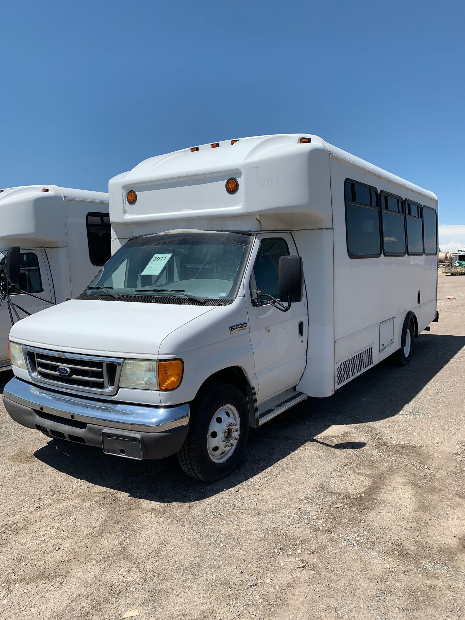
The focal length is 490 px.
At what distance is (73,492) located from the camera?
420cm

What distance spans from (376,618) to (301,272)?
273 centimetres

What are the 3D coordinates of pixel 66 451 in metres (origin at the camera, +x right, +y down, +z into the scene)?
(-1.69, 1.44, 5.02)

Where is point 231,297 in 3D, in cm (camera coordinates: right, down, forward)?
(-1, -11, 442)

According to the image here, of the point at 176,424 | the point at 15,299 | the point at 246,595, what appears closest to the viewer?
the point at 246,595

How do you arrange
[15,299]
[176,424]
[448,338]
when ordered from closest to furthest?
[176,424] < [15,299] < [448,338]

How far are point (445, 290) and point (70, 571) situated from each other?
2698cm

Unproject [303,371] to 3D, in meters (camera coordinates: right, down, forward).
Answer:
(0.82, 0.70, 5.65)

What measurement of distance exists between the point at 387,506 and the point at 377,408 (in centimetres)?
255

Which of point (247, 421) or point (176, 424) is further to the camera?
point (247, 421)

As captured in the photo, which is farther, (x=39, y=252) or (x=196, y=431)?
(x=39, y=252)

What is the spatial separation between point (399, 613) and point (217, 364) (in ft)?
6.95

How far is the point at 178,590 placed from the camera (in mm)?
3004

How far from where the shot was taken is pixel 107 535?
3578mm

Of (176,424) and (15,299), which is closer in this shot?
(176,424)

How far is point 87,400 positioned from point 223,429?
1177 millimetres

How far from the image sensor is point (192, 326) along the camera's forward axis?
3.89m

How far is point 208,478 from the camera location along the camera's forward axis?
4.21m

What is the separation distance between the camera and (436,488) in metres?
4.23

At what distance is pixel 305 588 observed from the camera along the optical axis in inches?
118

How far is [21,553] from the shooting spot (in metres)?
3.39

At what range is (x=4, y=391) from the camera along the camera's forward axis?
4.56 m

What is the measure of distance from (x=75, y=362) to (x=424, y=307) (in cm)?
781
